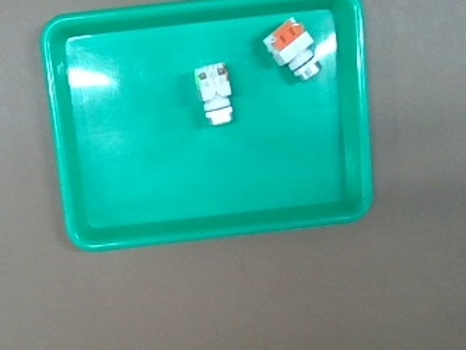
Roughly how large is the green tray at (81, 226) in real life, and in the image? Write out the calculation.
Physical size ≈ 34.0 cm
Edge pixels: (53, 135), (369, 100)
Size in the image = √((369 - 53)² + (135 - 100)²) = 318 px
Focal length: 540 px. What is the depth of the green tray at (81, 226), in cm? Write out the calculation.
Distance = focal length × physical size / size in the image = 540 × 34.0 / 318 = 57.7 cm
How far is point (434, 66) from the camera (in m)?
0.599
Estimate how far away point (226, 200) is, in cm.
61.6
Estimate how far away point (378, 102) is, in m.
0.604
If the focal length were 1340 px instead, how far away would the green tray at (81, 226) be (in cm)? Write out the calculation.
Distance = focal length × physical size / size in the image = 1340 × 34.0 / 318 = 143.3 cm
